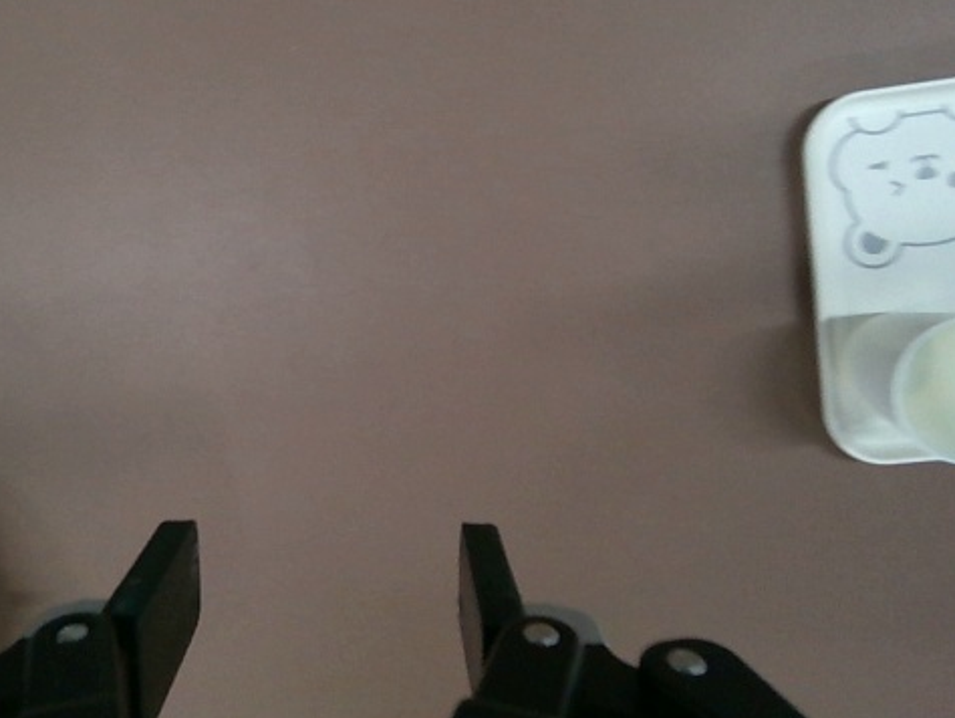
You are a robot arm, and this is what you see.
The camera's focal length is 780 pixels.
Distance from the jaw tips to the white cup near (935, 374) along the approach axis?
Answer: 23.5 centimetres
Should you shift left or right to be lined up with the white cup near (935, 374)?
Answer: Right
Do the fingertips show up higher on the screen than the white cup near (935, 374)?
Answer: No
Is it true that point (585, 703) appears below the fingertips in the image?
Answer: Yes
